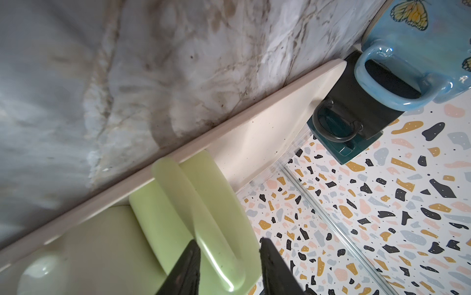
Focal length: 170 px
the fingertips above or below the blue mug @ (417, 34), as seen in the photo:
Below.
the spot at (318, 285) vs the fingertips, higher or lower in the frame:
Lower.
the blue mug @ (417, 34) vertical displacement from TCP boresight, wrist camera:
11.5 cm up.
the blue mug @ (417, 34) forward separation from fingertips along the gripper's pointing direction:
13.9 cm.
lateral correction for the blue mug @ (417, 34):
Right.
